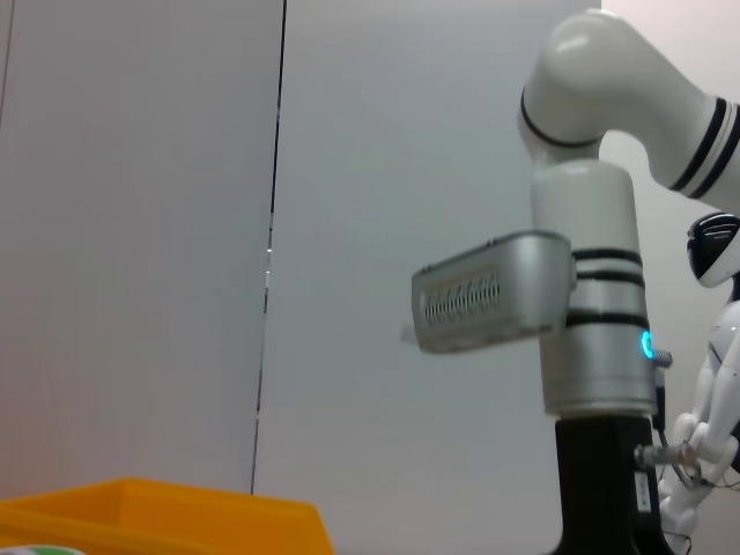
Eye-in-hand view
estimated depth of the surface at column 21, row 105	560 millimetres
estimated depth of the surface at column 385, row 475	818 millimetres
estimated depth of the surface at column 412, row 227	840 millimetres
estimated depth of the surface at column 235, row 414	833 millimetres
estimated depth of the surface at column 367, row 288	850 millimetres
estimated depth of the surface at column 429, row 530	796 millimetres
